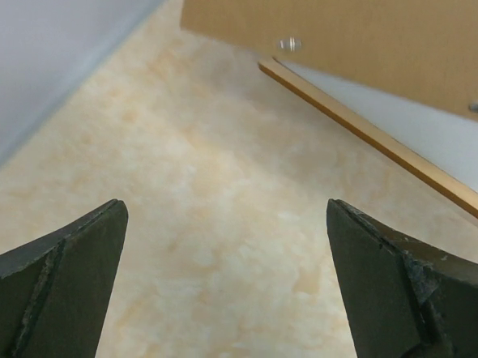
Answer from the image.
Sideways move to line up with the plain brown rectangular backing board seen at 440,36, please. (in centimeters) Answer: Right: 15.4 cm
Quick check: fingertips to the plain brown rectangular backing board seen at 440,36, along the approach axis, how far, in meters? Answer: Approximately 0.149 m
